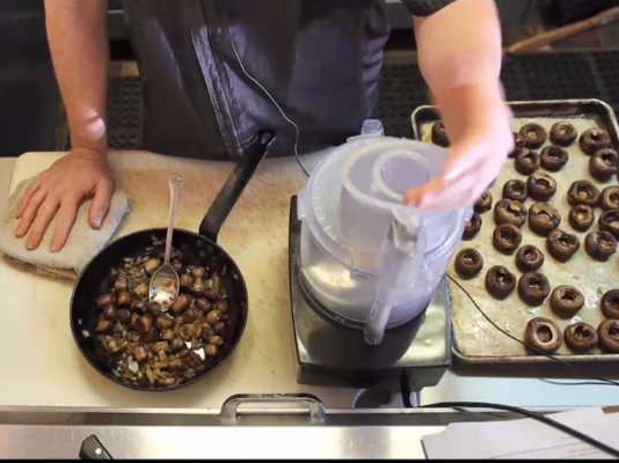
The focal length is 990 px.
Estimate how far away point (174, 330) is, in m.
1.558
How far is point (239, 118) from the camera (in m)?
1.685
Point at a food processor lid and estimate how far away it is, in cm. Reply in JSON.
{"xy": [373, 197], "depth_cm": 128.0}
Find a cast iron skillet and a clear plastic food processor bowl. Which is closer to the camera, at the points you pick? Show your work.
Cast iron skillet: pixel (188, 249), depth: about 162.8 cm
Clear plastic food processor bowl: pixel (374, 232), depth: about 131.5 cm
Compare the depths: 131.5 < 162.8
Closer to the camera: clear plastic food processor bowl
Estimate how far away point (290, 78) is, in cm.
162.8
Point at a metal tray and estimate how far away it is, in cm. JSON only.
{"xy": [558, 273], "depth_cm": 167.7}
